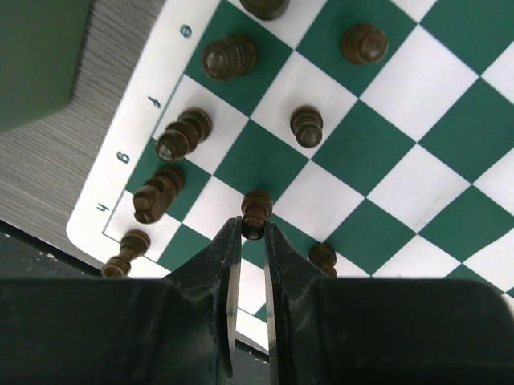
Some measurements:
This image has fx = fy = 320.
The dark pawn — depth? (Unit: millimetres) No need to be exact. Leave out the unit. 147
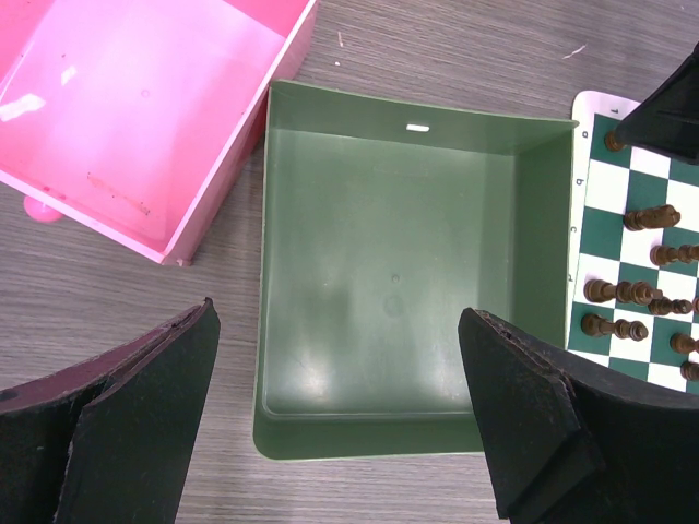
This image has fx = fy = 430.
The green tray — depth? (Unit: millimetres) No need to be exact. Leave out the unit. 292
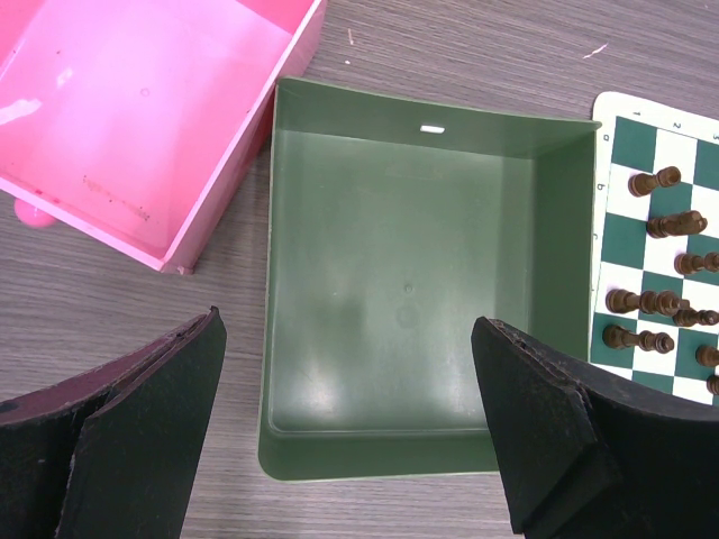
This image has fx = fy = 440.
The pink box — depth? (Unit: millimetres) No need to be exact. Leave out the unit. 256
